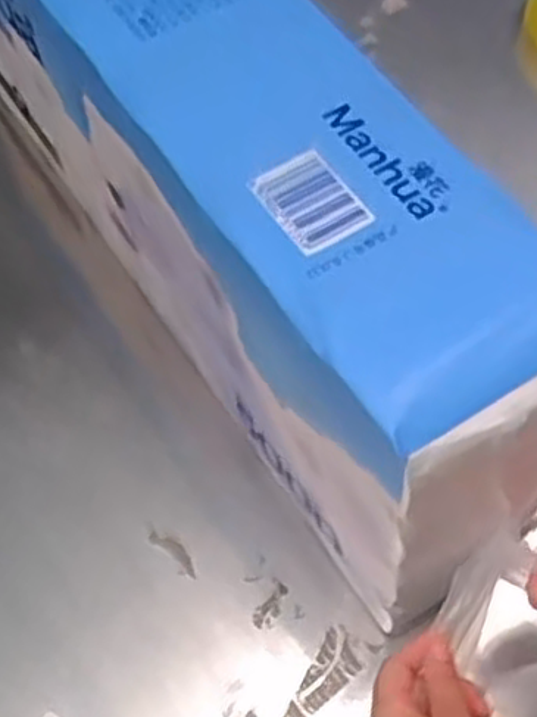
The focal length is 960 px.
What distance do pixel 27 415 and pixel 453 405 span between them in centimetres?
44.5

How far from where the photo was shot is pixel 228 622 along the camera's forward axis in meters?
0.69

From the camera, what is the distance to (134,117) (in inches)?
20.34

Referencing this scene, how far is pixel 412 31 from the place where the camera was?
1028 millimetres

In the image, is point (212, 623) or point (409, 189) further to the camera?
point (212, 623)

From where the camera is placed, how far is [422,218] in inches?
18.79

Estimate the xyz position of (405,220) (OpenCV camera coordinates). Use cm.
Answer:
(6.8, -6.9, 47.5)

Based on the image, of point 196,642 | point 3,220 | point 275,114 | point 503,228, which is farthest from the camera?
point 3,220

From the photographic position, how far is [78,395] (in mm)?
794

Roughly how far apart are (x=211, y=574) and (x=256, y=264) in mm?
323

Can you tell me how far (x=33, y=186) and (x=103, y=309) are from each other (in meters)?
0.16

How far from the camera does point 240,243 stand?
473 millimetres

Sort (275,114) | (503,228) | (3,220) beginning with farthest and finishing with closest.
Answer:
1. (3,220)
2. (275,114)
3. (503,228)

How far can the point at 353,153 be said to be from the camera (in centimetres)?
50.1

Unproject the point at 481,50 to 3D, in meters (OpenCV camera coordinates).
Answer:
(0.229, -0.328, 1.024)

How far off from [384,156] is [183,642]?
383 mm

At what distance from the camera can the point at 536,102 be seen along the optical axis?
99.4 cm

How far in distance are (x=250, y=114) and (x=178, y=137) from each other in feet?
0.14

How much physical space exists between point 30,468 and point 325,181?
379 millimetres

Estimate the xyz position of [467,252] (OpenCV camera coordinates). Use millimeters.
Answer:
(97, -51, 462)

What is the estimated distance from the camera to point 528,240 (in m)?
0.46

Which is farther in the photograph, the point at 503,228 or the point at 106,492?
the point at 106,492
